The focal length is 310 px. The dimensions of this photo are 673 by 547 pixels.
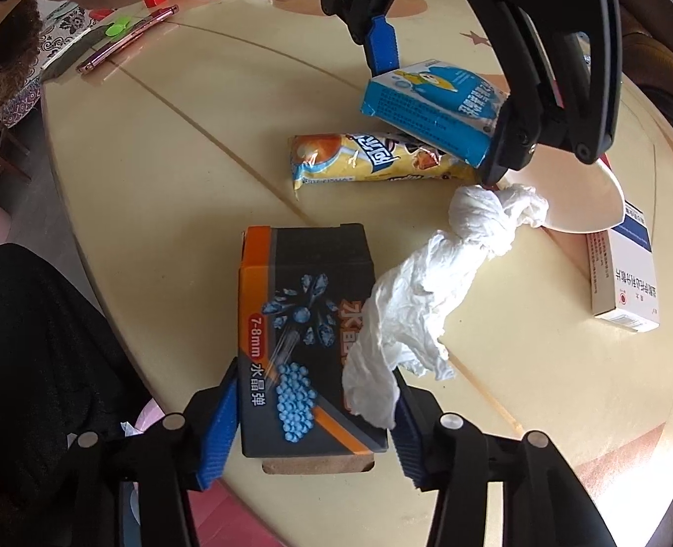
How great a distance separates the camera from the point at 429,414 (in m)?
0.08

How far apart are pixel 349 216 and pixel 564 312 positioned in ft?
0.43

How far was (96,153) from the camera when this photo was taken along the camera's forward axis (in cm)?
18.3

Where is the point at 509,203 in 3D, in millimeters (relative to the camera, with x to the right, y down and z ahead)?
(80, -33, 122)

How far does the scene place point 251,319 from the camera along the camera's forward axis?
101 mm

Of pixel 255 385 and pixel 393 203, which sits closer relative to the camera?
pixel 255 385

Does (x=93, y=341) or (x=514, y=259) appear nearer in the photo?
(x=514, y=259)

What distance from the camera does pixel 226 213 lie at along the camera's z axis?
0.15 m

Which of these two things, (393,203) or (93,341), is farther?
(93,341)

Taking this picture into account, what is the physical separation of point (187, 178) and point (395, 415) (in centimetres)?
17.0

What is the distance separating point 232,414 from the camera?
0.289 feet

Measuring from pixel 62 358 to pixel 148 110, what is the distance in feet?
0.99

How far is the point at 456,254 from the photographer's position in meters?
0.11

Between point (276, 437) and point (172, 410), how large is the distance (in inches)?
2.75

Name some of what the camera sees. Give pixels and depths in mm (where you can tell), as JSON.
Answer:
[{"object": "pink phone", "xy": [125, 38]}, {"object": "round cream table", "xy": [167, 200], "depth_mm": 160}, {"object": "crumpled white tissue", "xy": [425, 289], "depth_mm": 105}, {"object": "pink bin", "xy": [237, 527], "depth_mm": 297}, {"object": "yellow snack wrapper", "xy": [376, 160], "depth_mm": 141}]

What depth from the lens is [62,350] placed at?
0.25 m

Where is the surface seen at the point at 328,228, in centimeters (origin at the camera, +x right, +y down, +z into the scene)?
(-0.3, -1.8, 12.6)

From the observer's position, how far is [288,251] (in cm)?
11.5
